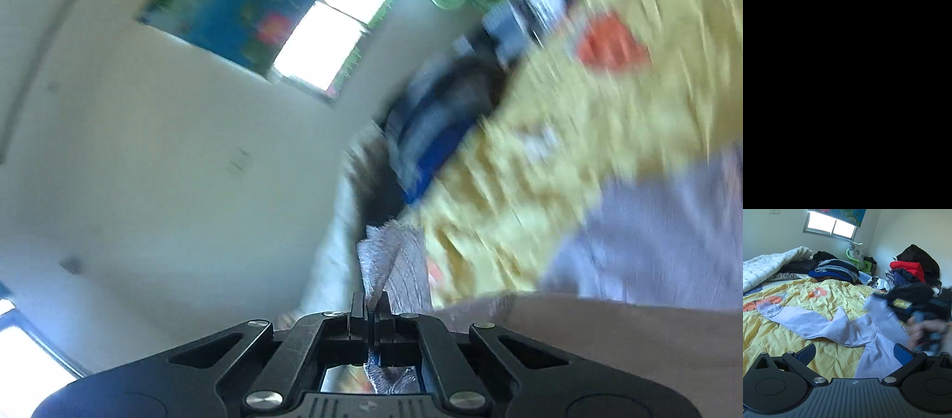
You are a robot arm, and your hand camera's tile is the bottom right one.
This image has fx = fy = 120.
> Check which of the ribbed grey cuff seen at [769, 309] and the point at [837, 343] is farther from the camera. Answer in a sentence.
Between the ribbed grey cuff seen at [769, 309] and the point at [837, 343], the greater distance from the camera belongs to the ribbed grey cuff seen at [769, 309].
> What's the range from the camera to the yellow quilt seen at [768, 337]? Answer in metres. Answer in a sentence.
From the look of it, the yellow quilt seen at [768, 337] is 0.244 meters from the camera.
> Give me the range from the camera to the garment seen at [830, 326]. Answer in metres. Answer in a sentence.
The camera is separated from the garment seen at [830, 326] by 0.288 meters.
